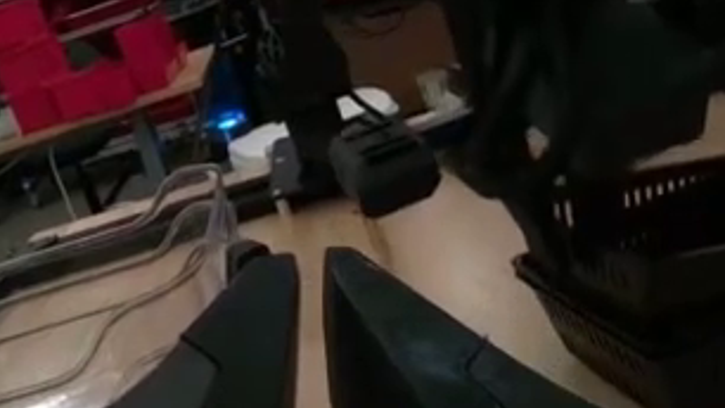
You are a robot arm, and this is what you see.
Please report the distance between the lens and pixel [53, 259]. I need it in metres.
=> 0.776 metres
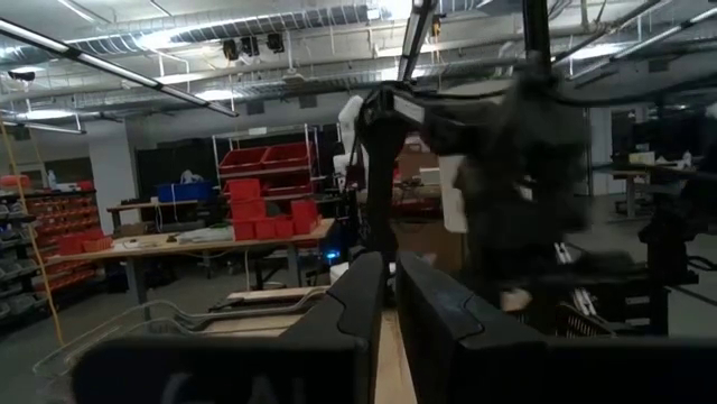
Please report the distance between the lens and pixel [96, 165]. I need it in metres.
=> 4.565 metres
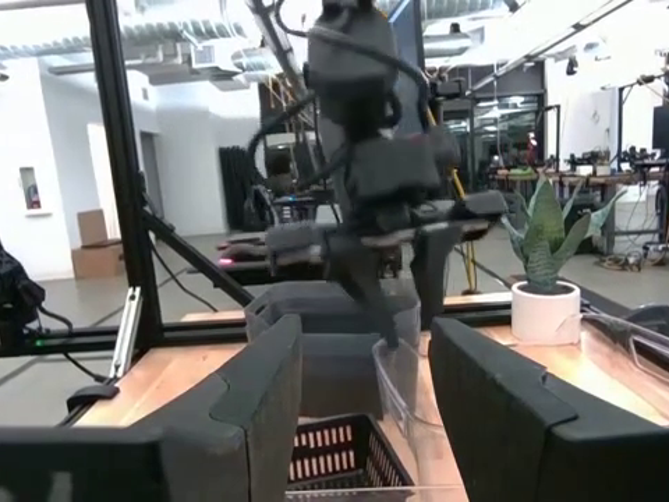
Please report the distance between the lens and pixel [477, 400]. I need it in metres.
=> 0.079 metres
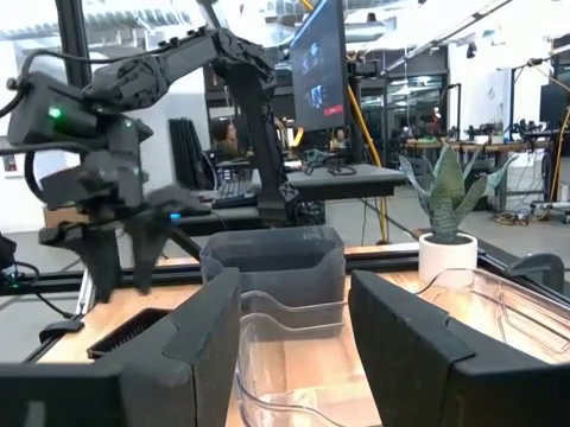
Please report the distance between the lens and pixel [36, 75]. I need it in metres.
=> 0.350 metres
